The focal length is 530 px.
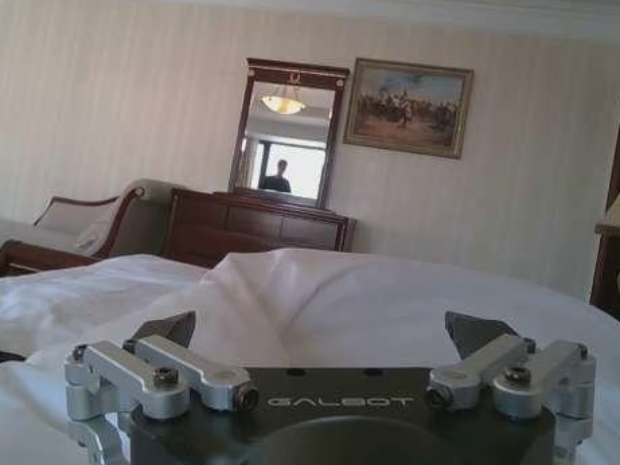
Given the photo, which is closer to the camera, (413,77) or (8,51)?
(413,77)

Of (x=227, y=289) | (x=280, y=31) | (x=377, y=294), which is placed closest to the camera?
(x=227, y=289)

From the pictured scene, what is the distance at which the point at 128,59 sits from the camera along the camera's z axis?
395.0cm

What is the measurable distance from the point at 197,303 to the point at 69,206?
13.035 ft

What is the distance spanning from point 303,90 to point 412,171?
0.95 m

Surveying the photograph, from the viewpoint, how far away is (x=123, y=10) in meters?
3.95

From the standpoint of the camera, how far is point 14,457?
7.74 inches

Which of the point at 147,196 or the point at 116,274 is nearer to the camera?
the point at 116,274

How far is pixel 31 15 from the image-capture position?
13.414 ft

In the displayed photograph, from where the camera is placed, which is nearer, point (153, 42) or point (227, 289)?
point (227, 289)

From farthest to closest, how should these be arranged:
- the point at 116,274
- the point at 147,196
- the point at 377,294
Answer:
1. the point at 147,196
2. the point at 116,274
3. the point at 377,294

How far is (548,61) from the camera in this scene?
3.41 meters

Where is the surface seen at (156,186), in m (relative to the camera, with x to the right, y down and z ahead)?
(-0.956, -0.292, 3.254)

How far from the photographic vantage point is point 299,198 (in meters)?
3.69

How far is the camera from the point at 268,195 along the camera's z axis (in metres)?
3.72

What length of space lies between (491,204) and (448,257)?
44.7cm

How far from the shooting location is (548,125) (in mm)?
3423

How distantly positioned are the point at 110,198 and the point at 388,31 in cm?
238.4

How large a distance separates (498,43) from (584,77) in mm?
584

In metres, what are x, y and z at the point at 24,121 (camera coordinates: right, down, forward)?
(-2.293, -0.893, 4.113)

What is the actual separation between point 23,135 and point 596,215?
166.96 inches

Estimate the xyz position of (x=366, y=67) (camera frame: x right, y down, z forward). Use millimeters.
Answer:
(393, -1149, 3613)

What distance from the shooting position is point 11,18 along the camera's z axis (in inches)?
162.19
